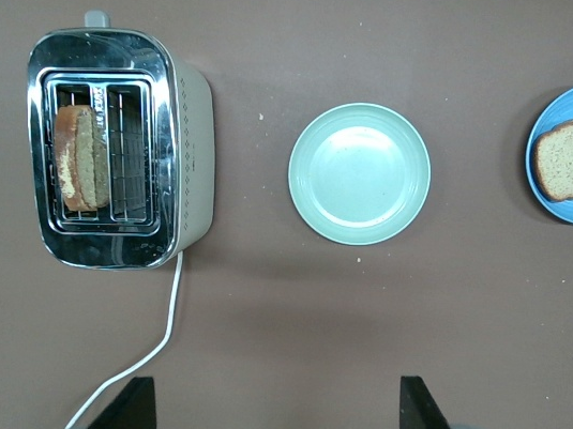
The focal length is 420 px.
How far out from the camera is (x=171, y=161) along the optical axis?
0.435m

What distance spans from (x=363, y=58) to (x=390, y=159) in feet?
0.482

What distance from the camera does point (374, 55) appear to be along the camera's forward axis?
58.1cm

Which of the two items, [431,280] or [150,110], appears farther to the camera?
[431,280]

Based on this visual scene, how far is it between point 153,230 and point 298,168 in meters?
0.230

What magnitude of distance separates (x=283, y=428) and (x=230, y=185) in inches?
15.80

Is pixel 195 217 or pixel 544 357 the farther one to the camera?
pixel 544 357

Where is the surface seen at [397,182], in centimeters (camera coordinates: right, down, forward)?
(16.0, -4.6, 59.1)

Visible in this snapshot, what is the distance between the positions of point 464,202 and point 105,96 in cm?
48.6

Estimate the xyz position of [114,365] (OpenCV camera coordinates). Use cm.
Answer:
(-27.5, 24.2, 66.5)

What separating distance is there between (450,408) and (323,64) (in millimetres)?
565

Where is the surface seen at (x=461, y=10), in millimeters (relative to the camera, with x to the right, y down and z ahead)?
(241, -282, 566)

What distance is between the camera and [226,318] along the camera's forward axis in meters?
0.643

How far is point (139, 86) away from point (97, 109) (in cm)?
4.9

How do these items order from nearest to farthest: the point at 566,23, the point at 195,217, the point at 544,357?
the point at 195,217, the point at 566,23, the point at 544,357

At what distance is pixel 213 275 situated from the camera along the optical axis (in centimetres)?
63.6

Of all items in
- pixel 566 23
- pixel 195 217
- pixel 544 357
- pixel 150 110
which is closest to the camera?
pixel 150 110

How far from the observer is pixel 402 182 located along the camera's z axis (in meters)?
0.590

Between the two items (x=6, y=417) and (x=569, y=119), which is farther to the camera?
(x=6, y=417)

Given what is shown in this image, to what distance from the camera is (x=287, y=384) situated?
65.2cm

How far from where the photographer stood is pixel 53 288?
654mm

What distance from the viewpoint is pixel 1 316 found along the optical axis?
26.20 inches

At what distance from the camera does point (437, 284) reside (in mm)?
616
